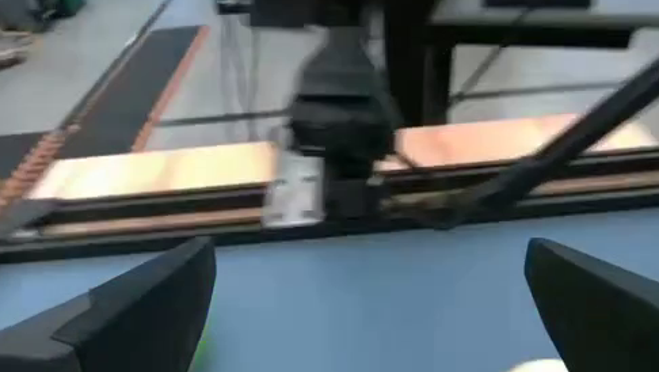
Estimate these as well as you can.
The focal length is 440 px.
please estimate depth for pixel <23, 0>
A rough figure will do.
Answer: 322 cm
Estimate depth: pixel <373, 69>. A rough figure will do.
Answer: 34 cm
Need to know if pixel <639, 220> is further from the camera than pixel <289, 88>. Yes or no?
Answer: no
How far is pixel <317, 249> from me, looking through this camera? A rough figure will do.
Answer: 40 cm
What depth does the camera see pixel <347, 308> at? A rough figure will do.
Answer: 35 cm
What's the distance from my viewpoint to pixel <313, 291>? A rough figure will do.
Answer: 37 cm
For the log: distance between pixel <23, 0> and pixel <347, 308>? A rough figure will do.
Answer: 394 cm
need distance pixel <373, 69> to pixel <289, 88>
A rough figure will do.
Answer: 193 cm
